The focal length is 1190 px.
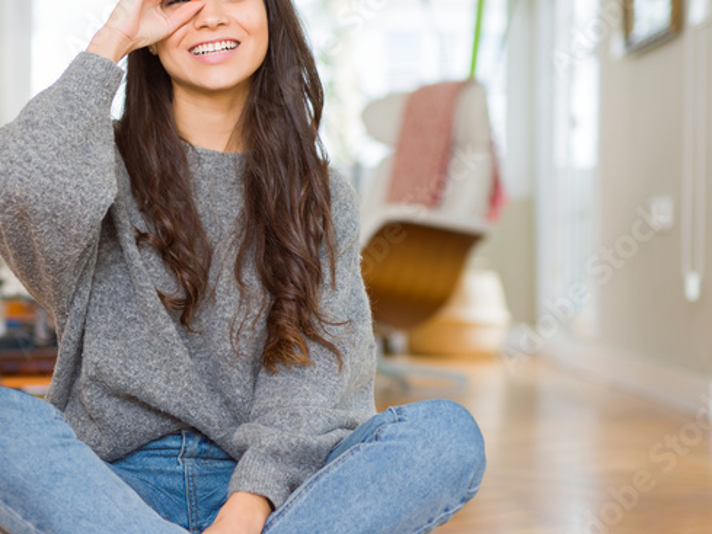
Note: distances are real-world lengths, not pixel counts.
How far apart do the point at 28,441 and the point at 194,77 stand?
512 millimetres

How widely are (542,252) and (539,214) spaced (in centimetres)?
20

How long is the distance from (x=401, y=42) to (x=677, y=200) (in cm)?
262

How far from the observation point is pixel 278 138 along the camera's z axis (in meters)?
1.52

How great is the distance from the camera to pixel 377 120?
4.56 m

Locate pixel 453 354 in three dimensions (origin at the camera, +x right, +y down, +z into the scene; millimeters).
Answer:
(457, 415, 5704)

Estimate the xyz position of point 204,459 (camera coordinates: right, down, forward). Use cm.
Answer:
(-19, 24, 147)

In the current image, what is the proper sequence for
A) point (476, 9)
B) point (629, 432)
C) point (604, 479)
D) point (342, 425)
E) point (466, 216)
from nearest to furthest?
point (342, 425)
point (604, 479)
point (629, 432)
point (466, 216)
point (476, 9)

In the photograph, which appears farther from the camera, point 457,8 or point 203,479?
point 457,8

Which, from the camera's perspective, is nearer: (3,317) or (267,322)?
(267,322)

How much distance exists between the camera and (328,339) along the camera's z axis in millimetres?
1463

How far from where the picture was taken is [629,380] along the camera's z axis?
4359 millimetres

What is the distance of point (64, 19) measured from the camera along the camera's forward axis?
5.98m

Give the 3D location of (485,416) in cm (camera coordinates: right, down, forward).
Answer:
(39, 45, 365)

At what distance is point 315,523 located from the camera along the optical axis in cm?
131

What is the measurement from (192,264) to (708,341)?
2.57 m

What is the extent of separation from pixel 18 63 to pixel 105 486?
16.4 ft

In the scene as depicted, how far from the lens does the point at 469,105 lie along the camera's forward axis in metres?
4.15

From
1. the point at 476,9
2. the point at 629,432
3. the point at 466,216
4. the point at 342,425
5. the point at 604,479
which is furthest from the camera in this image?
the point at 476,9

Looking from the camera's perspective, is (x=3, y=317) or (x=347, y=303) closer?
(x=347, y=303)

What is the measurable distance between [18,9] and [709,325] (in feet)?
12.6

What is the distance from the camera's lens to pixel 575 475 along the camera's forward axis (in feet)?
8.74

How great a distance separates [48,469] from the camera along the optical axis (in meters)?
1.27
